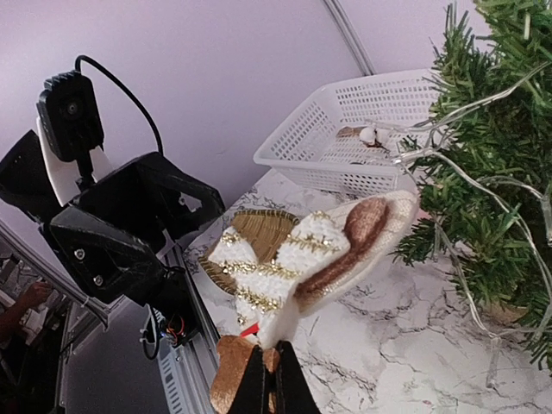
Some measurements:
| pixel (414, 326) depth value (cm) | 28.2 |
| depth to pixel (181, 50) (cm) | 59.5 |
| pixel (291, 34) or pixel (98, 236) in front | pixel (98, 236) |
